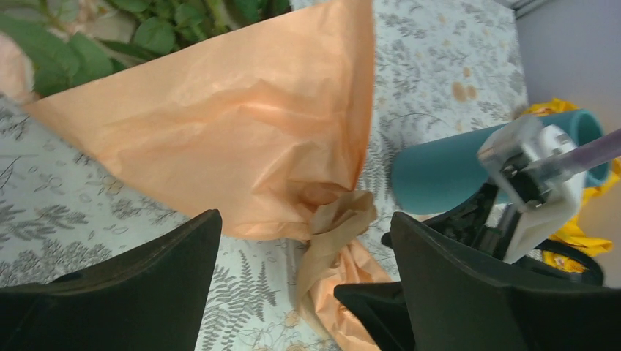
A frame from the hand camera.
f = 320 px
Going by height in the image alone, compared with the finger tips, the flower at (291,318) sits lower.
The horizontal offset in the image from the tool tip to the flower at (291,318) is 2 centimeters left.
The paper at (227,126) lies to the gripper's left.
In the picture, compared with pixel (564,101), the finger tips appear lower.
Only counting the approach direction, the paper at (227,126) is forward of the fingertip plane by 13 centimeters.
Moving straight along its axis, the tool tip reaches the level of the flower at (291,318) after 2 centimeters.
